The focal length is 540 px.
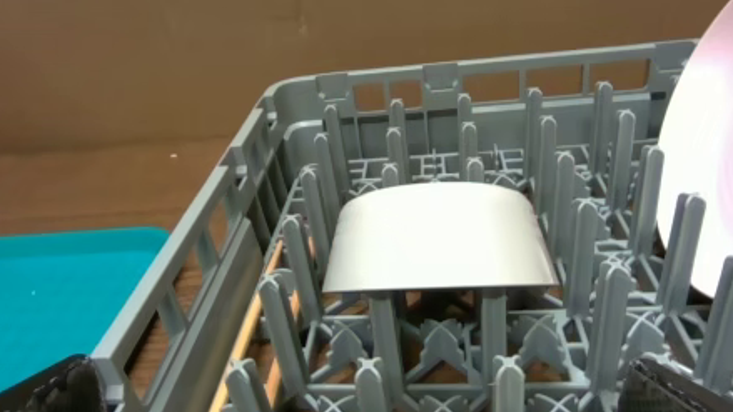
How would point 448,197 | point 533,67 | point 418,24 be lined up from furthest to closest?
point 418,24, point 533,67, point 448,197

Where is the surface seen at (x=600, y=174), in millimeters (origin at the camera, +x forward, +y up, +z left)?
(436, 26, -187)

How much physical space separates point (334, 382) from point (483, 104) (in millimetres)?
278

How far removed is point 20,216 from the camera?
0.547m

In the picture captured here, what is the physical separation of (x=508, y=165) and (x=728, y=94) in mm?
175

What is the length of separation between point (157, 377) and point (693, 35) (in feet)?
1.881

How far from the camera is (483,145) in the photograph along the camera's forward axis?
0.485 metres

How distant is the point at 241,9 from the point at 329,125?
0.188m

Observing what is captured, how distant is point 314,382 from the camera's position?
11.89 inches

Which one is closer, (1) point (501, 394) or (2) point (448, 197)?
(1) point (501, 394)

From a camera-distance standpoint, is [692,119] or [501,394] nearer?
[501,394]

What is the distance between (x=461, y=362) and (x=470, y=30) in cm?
37.7

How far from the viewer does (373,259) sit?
237 mm

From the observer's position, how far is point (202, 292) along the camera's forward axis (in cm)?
30.7

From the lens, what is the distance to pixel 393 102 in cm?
47.3

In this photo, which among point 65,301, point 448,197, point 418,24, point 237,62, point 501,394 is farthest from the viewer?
point 237,62

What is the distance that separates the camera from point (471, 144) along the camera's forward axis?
1.438 ft

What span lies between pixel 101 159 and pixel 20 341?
1.033ft

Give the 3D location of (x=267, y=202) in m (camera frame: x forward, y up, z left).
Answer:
(0.422, 0.003, 0.077)

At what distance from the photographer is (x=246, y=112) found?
24.83 inches

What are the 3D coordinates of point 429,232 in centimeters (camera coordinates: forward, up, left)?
(23.2, -1.1, -2.7)

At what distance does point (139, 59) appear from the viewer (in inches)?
23.93

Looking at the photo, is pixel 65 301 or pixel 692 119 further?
pixel 65 301
